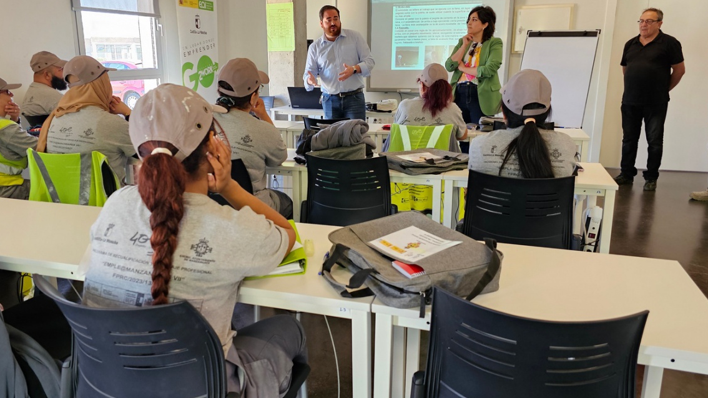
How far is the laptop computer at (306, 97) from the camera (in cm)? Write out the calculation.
Opposite edges: (289, 97), (321, 98)
Physical span ~ 31.0 cm
Span in the image = sqrt((321 - 289)**2 + (98 - 97)**2) = 32 px
Focal length ~ 540 px
Depth = focal length * physical span / span in the image = 540 * 31.0 / 32 = 523.1 cm
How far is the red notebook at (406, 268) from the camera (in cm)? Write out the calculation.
Opposite edges: (392, 265), (424, 272)
Physical span ~ 7.9 cm
Span in the image = sqrt((424 - 392)**2 + (272 - 265)**2) = 33 px
Depth = focal length * physical span / span in the image = 540 * 7.9 / 33 = 129.3 cm
